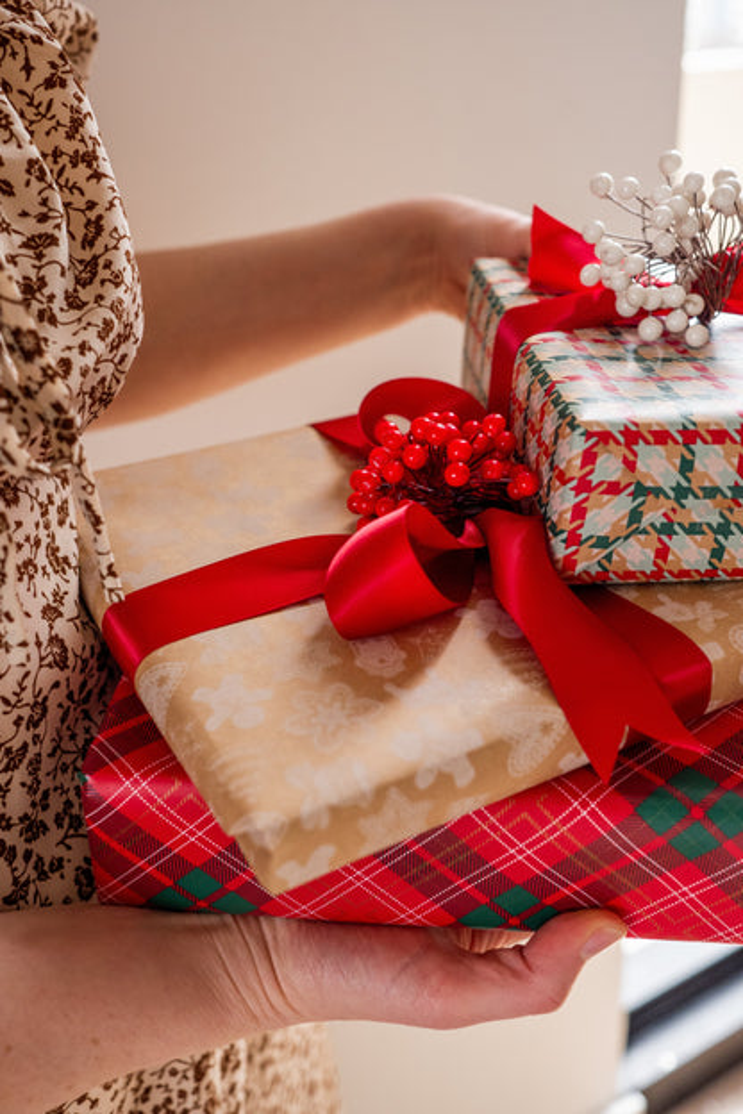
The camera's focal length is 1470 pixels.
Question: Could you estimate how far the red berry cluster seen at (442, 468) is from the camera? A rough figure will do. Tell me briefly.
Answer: Estimated at 27 in.

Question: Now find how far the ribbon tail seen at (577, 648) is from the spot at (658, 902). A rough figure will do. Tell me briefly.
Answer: Estimated: 5 in.

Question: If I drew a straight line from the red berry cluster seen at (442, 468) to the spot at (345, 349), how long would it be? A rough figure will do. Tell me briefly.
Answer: I get 11 in.

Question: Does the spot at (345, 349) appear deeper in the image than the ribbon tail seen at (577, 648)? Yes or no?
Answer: yes

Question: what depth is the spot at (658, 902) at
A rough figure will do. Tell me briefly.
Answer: The camera is 26 in from the spot at (658, 902).

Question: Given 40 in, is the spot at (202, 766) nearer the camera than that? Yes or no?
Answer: yes

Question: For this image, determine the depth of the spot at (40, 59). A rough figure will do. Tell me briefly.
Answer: About 24 in.

